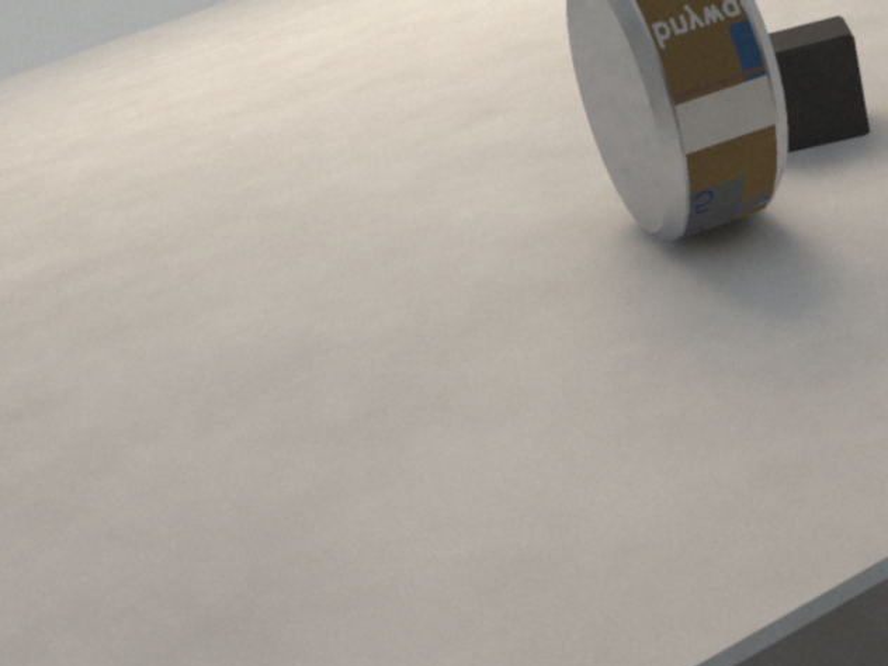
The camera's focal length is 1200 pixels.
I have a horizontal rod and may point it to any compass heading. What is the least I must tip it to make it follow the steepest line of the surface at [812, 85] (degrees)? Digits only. 90
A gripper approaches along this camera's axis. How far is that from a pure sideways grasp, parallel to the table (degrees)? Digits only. 21
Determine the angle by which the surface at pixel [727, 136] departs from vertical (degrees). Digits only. 8
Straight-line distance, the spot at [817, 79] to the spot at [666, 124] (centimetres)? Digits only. 10.3
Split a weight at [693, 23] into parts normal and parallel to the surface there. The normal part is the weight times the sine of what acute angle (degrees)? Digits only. 32
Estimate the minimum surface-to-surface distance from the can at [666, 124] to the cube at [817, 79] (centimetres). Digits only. 2.0
